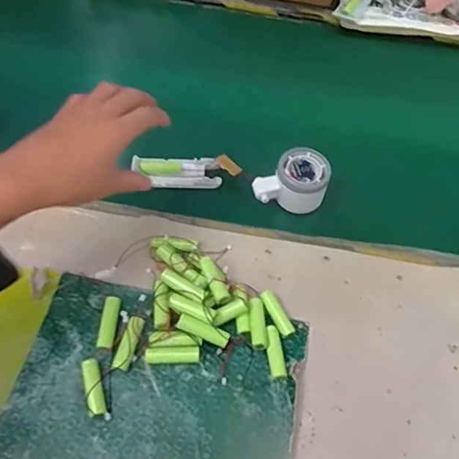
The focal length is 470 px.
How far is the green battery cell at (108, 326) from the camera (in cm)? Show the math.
Opposite edges: (114, 296), (104, 349)
Physical size ≈ 5.1 cm
Size in pixels = √((114 - 104)² + (349 - 296)²) = 54 px
Depth = focal length · physical size / size in pixels = 470 · 5.1 / 54 = 44.4 cm
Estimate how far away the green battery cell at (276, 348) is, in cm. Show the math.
Opposite edges: (269, 325), (280, 378)
Physical size ≈ 5.1 cm
Size in pixels = √((280 - 269)² + (378 - 325)²) = 54 px
Depth = focal length · physical size / size in pixels = 470 · 5.1 / 54 = 44.4 cm
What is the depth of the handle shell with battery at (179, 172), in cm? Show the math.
Opposite edges: (132, 170), (241, 169)
Physical size ≈ 13.2 cm
Size in pixels = √((241 - 132)² + (170 - 169)²) = 109 px
Depth = focal length · physical size / size in pixels = 470 · 13.2 / 109 = 56.9 cm
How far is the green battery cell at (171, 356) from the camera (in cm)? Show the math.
Opposite edges: (143, 356), (199, 354)
Physical size ≈ 5.2 cm
Size in pixels = √((199 - 143)² + (356 - 354)²) = 56 px
Depth = focal length · physical size / size in pixels = 470 · 5.2 / 56 = 43.6 cm
